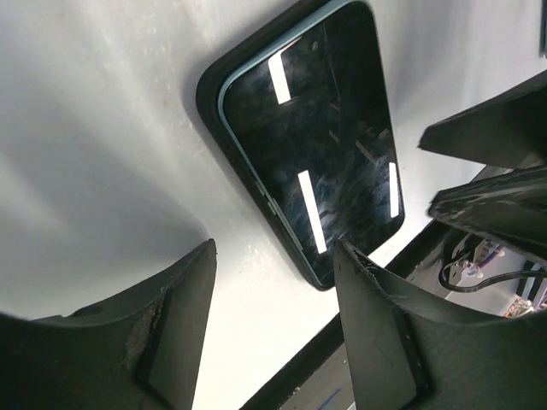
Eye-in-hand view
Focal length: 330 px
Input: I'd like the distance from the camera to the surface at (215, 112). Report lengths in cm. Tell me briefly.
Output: From where the picture was taken, the surface at (215, 112) is about 11.5 cm away.
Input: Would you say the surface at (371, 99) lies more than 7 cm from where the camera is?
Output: Yes.
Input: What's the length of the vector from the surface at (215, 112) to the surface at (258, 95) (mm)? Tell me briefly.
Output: The distance separating the surface at (215, 112) and the surface at (258, 95) is roughly 17 mm.
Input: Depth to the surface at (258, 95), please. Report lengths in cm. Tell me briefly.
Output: The z-distance from the camera to the surface at (258, 95) is 12.1 cm.
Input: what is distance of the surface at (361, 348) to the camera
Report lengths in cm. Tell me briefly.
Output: The z-distance from the camera to the surface at (361, 348) is 9.8 cm.
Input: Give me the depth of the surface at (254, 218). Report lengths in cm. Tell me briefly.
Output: The surface at (254, 218) lies at roughly 16.1 cm from the camera.
